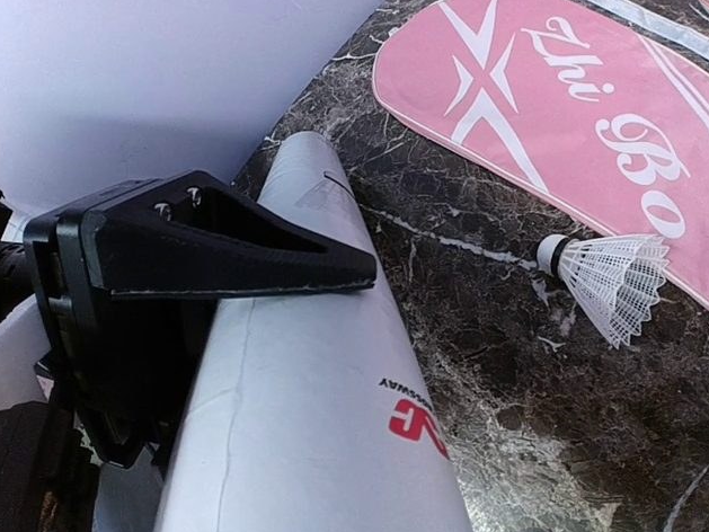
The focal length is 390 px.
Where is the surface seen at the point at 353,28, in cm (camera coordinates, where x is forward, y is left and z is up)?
(57.5, 0.0, 40.4)

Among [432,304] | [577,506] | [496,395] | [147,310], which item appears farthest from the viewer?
[432,304]

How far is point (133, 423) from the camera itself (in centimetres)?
11.7

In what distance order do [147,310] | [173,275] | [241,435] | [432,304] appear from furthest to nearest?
[432,304] > [147,310] > [173,275] > [241,435]

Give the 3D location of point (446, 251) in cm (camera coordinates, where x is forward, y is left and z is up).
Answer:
(28.4, -6.9, 1.1)

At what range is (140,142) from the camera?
48.2cm

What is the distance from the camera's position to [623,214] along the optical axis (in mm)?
200

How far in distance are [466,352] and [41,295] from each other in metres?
0.232

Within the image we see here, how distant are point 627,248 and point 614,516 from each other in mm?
144

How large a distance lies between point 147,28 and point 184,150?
0.194 meters

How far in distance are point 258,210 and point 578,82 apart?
0.940 ft

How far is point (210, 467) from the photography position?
0.195 feet

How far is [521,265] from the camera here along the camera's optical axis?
0.799ft

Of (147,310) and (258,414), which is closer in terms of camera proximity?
(258,414)

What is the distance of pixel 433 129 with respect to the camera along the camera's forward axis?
321 millimetres

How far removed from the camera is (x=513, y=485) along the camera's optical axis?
0.188 metres

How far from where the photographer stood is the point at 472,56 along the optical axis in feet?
1.124

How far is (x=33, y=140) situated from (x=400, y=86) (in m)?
0.495

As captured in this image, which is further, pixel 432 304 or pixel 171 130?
pixel 171 130

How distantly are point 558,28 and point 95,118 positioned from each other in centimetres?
56.9

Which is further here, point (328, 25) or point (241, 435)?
point (328, 25)

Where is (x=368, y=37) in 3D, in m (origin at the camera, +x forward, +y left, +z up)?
(0.499, -0.021, 0.334)

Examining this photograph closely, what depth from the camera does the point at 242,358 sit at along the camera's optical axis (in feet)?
0.271
